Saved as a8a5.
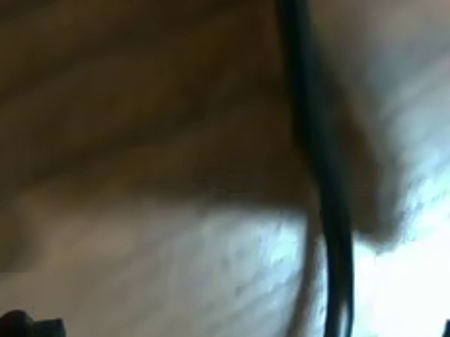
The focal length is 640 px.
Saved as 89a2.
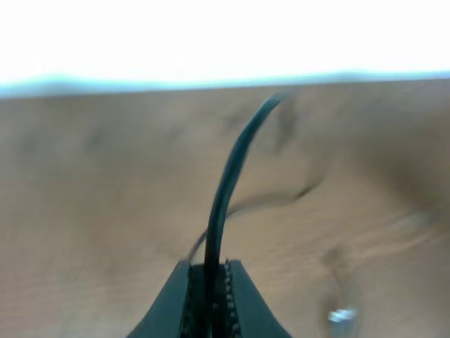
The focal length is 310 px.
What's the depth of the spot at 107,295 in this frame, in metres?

0.345 meters.

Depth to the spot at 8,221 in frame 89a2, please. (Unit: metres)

0.344 meters.

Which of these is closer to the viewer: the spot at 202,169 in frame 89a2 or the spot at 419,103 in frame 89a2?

The spot at 202,169 in frame 89a2.

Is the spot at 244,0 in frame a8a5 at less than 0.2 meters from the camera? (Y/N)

Y.

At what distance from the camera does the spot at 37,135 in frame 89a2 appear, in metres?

0.393 meters.

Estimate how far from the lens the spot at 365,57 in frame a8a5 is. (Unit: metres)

0.099 meters.

